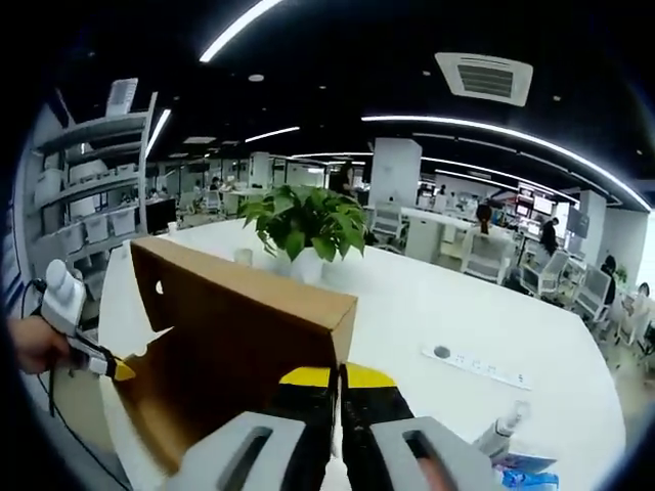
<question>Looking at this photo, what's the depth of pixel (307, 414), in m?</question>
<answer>Close to 0.061 meters.</answer>
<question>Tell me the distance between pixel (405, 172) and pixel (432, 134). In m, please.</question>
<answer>Straight line: 1.219 meters.</answer>
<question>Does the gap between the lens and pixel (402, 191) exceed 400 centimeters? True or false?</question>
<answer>true</answer>
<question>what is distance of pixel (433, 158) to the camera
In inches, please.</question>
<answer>Looks like 196.3 inches.</answer>
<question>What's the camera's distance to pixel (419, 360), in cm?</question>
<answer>It's about 38.4 centimeters away.</answer>
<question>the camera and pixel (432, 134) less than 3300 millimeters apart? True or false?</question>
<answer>false</answer>
